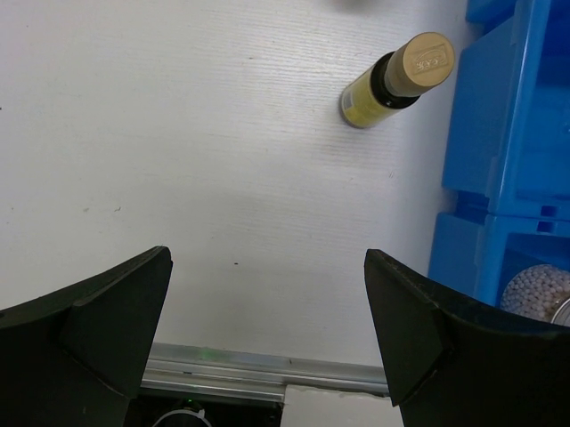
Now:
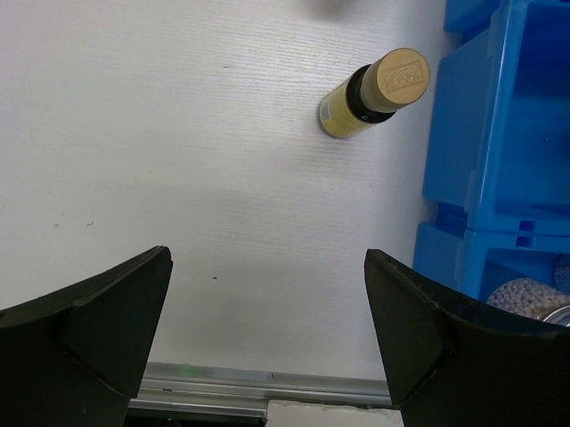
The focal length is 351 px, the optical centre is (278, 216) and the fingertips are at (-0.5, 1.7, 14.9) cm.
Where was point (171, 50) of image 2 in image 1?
[198, 42]
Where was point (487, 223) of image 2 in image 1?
[508, 208]
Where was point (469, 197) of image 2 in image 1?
[490, 183]
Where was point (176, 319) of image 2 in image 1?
[192, 307]
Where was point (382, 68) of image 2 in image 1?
[408, 52]
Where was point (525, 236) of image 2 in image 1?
[547, 221]
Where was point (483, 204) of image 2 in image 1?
[504, 188]
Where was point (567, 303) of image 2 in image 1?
out of view
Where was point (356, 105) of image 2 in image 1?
[380, 91]
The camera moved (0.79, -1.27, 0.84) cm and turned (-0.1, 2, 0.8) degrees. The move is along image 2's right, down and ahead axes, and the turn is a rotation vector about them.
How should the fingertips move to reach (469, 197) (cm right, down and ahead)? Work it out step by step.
In image 1: (490, 183)
Lens distortion: small
Without the rotation = (490, 183) rotated by (0.1, -2, -0.8) degrees = (473, 180)
Shift in y = 180 - 197 = -17 px
Pixels from centre = 180 - 216 = -36 px
Depth = (focal length * move down - pixels from centre * move ahead) / shift = (351 * (-1.27) - (-36) * 0.84) / (-17) = (-445.77 - (-30.24)) / (-17) = -415.53 / (-17) = 24.4 cm
Right of the camera: about 13.4 cm
Down from the camera: about -1.3 cm
Offset = (right, down, depth) - fingertips = (13.4, -1.3, 24.4) - (-0.5, 1.7, 14.9) = (13.9, -3.0, 9.5) cm
Would closing now pinch that exact spot? no
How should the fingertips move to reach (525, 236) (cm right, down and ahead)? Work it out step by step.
In image 1: (547, 221)
Lens distortion: small
Without the rotation = (547, 221) rotated by (0.1, -2, -0.8) degrees = (528, 217)
Shift in y = 217 - 236 = -19 px
Pixels from centre = 217 - 216 = 1 px
Depth = (focal length * move down - pixels from centre * move ahead) / shift = (351 * (-1.27) - 1 * 0.84) / (-19) = (-445.77 - 0.84) / (-19) = -446.61 / (-19) = 23.5 cm
Right of the camera: about 16.8 cm
Down from the camera: about 1.3 cm
Offset = (right, down, depth) - fingertips = (16.8, 1.3, 23.5) - (-0.5, 1.7, 14.9) = (17.3, -0.4, 8.6) cm
Would closing now pinch that exact spot? no
